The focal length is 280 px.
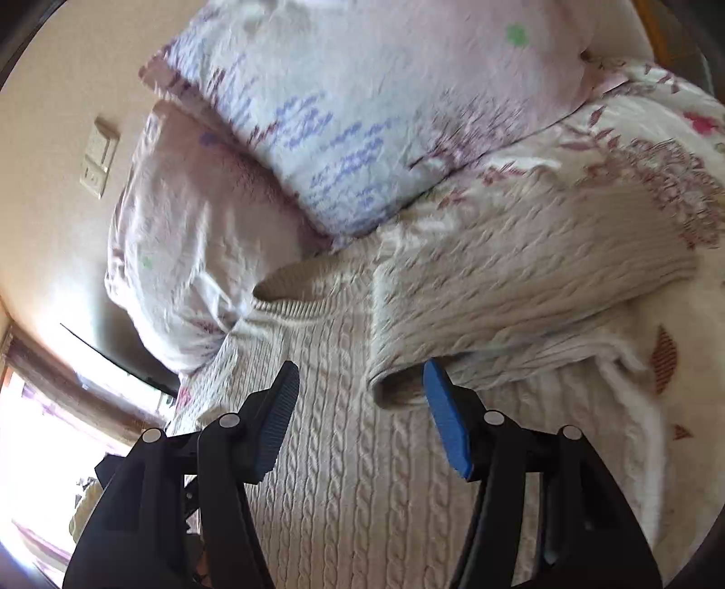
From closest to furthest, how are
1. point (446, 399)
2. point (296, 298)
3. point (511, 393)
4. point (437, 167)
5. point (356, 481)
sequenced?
point (446, 399), point (511, 393), point (356, 481), point (437, 167), point (296, 298)

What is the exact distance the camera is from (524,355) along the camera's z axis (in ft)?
0.349

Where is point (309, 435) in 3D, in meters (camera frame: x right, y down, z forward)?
(-0.045, 0.120, 0.214)

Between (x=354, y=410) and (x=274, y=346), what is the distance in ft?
0.575

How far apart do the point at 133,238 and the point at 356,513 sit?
43.8 cm

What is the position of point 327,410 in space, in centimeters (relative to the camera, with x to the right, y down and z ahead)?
(-2.9, 9.6, 21.7)

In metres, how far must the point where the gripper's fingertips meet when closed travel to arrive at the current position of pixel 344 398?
0.097

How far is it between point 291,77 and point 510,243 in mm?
229

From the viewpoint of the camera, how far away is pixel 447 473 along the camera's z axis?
127 mm

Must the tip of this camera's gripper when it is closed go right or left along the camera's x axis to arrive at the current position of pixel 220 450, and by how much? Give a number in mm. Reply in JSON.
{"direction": "left", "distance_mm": 39}

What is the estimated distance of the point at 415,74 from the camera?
17.1 cm

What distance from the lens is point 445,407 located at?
0.269 ft

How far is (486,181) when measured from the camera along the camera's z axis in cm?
23.0

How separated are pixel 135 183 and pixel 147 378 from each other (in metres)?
0.859

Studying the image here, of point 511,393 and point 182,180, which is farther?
point 182,180

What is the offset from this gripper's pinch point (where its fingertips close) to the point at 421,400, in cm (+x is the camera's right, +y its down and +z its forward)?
(3.1, 2.1, 1.3)

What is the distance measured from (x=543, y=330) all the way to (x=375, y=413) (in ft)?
0.423

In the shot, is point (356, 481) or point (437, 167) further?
point (437, 167)

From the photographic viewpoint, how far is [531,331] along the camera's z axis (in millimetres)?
100

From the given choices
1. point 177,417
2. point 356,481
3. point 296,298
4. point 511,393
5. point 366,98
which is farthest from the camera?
point 177,417

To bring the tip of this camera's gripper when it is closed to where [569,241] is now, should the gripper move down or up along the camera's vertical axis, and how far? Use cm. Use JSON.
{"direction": "up", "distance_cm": 6.1}

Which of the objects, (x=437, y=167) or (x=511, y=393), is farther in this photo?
(x=437, y=167)

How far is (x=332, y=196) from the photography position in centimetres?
28.8

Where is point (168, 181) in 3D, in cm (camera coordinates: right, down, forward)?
(-23.8, -13.8, 26.2)

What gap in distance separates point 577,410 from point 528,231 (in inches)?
3.75

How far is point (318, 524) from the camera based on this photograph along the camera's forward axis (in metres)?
0.153

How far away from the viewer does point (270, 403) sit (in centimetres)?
8.4
